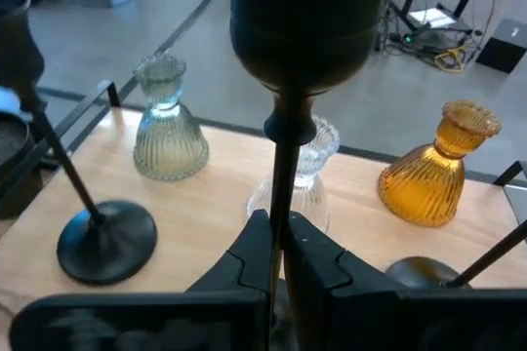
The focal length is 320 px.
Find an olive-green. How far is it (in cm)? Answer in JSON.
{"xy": [168, 128], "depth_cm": 26.0}
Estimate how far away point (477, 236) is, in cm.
26.3
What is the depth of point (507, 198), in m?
0.295
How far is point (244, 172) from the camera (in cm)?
28.9
